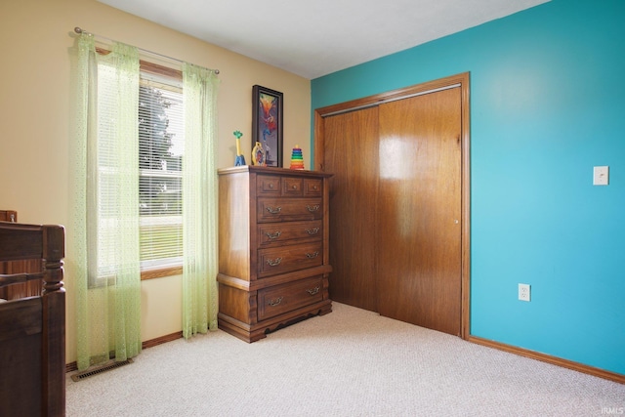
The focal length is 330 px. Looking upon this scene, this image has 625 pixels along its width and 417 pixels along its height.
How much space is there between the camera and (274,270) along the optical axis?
2.76 meters

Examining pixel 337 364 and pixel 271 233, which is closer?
pixel 337 364

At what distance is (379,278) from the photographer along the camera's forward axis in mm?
3223

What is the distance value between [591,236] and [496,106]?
1088mm

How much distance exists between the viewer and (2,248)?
696 millimetres

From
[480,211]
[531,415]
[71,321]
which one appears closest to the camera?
[531,415]

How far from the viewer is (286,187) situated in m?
2.86

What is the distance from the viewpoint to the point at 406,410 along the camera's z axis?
5.65 feet

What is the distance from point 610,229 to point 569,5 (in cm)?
147

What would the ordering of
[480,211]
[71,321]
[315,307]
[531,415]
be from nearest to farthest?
[531,415]
[71,321]
[480,211]
[315,307]

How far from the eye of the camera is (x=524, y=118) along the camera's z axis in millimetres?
2377

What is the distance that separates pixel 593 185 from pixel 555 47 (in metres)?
0.96

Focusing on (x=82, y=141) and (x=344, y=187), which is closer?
(x=82, y=141)

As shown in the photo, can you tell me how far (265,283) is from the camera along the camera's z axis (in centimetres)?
266

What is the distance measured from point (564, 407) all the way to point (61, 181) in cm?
318

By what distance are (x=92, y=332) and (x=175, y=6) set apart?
228 cm

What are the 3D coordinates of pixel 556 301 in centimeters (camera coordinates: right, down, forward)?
(164, 63, 225)

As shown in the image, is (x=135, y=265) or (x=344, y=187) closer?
(x=135, y=265)

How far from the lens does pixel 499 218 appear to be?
2.50 m

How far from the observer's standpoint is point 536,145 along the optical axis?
91.7 inches

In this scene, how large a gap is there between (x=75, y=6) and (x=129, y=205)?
1.32 m

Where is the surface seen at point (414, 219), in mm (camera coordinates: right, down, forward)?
(902, 95, 2949)

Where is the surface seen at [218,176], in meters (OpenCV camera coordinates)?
(-0.82, -0.28, 2.90)
